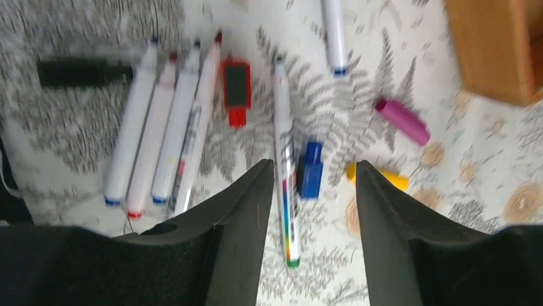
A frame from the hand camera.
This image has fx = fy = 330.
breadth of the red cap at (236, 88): 1.3 centimetres
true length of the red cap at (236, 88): 3.6 centimetres
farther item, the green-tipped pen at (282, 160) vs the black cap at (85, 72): the green-tipped pen
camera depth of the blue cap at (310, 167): 18.8 centimetres
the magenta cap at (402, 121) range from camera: 20.1 centimetres
